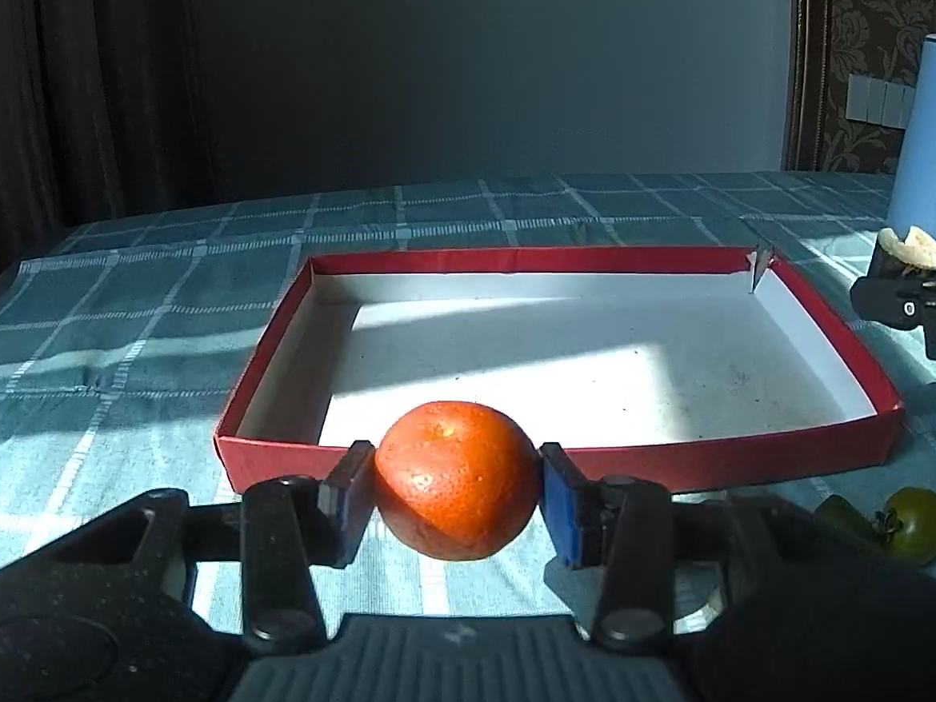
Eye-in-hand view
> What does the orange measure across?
4 centimetres
